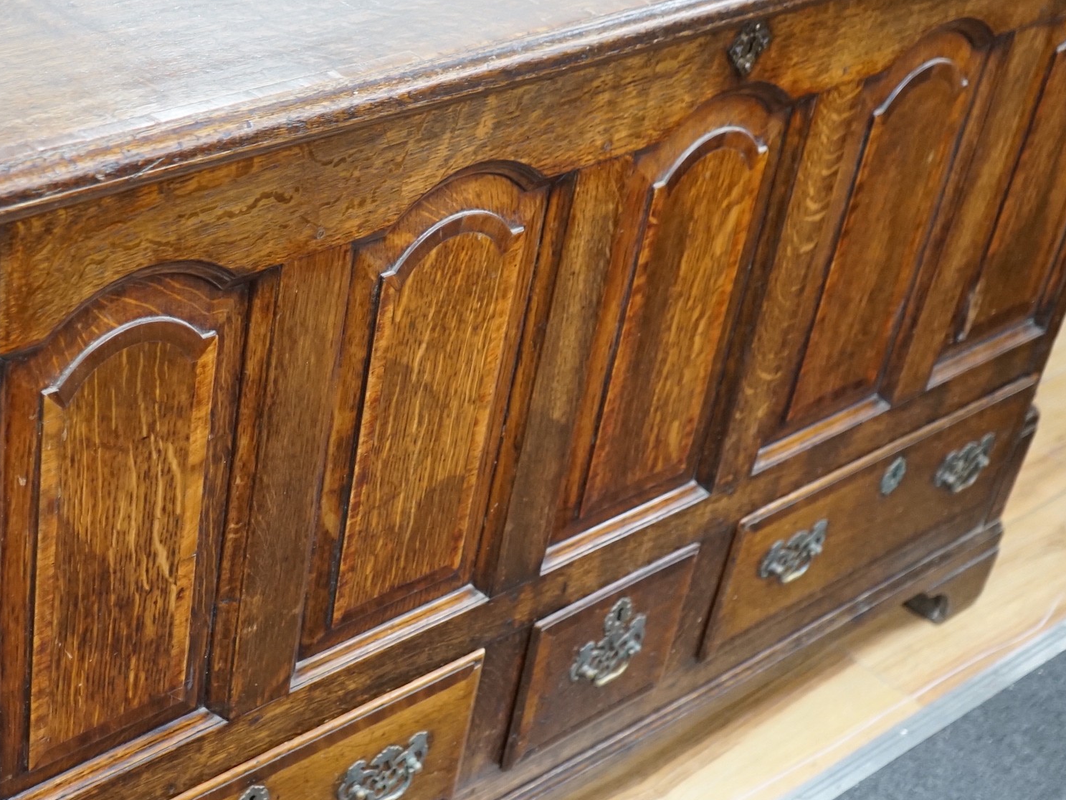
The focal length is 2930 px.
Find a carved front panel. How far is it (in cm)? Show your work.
Location: (113, 517)
Edges: (67, 764), (160, 274)
Size in the image = √((160 − 67)² + (764 − 274)²) = 499 px
Actual size ≈ 32.6 cm
Distance from the camera = focal length × actual size / size in the image = 2930 × 32.6 / 499 = 191.4 cm
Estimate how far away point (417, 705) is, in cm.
225.9
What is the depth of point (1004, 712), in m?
2.818
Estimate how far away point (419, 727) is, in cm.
228.1
